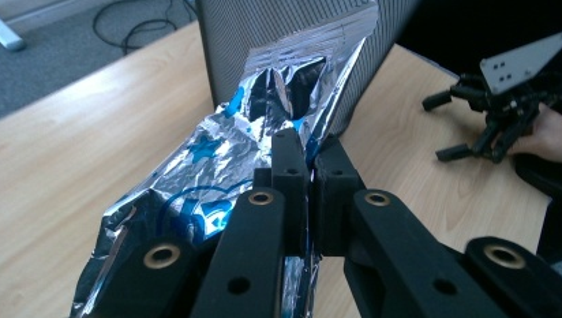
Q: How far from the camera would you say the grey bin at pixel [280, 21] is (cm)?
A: 21.8 centimeters.
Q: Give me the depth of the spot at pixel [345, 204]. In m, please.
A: 0.085 meters.
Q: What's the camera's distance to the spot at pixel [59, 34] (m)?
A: 1.330 meters.
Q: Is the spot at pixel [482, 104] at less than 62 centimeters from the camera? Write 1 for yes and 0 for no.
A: 1
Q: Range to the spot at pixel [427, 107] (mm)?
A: 463 millimeters.
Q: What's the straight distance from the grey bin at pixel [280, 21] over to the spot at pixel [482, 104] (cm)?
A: 33.9 centimeters.
